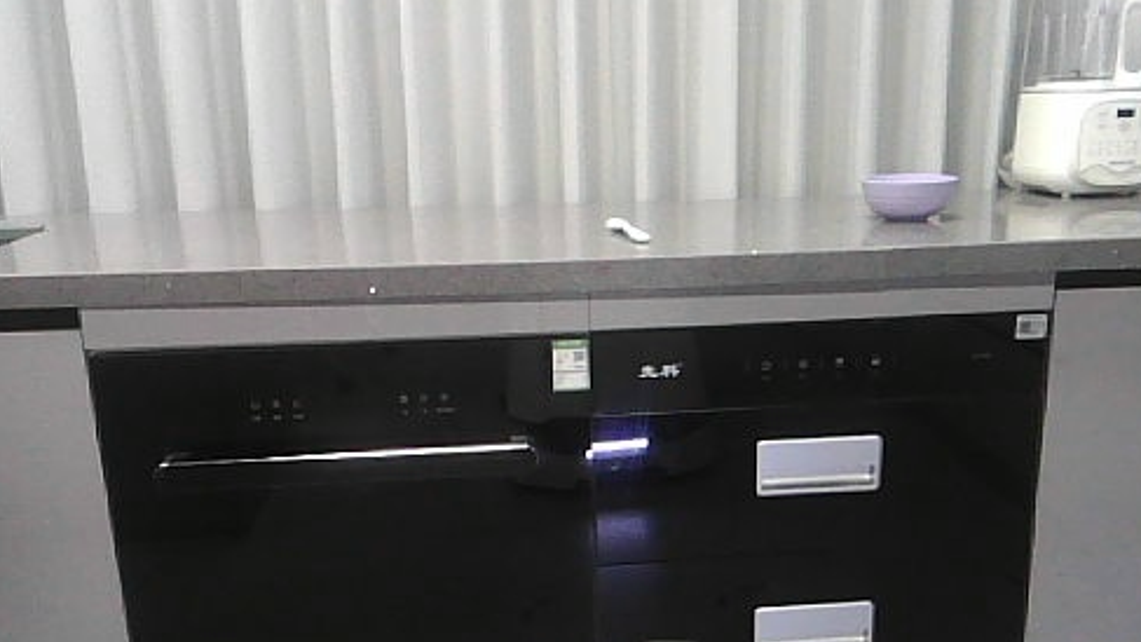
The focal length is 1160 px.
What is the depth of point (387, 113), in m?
1.963
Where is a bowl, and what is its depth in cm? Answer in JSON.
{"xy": [896, 195], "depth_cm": 160.7}
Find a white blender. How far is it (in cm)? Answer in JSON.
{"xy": [1088, 132], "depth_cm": 182.9}
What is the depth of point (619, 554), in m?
1.512
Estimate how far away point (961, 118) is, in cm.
206.9
